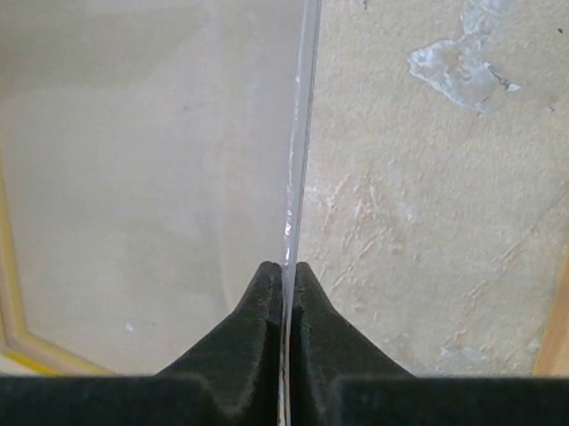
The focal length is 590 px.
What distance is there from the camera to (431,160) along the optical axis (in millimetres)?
211

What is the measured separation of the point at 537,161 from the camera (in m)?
0.193

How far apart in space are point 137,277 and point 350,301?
0.122 m

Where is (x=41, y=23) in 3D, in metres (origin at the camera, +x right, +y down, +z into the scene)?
(-0.117, -0.092, 0.282)

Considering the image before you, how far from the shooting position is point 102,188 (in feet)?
0.985

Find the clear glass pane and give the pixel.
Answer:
[143, 98]

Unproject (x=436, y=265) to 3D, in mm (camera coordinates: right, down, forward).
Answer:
(59, 20, 224)

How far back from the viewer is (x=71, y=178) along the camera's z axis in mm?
309

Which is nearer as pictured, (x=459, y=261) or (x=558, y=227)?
(x=558, y=227)

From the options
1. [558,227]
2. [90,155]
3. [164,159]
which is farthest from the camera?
[90,155]

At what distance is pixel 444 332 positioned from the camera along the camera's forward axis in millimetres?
232

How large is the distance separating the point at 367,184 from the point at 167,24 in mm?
109

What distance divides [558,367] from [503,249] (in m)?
0.046

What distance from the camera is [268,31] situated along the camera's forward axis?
0.739 ft

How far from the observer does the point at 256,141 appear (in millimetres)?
245

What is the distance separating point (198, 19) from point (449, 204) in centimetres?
12.5

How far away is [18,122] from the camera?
31.5 cm

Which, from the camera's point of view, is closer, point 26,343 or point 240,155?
point 240,155
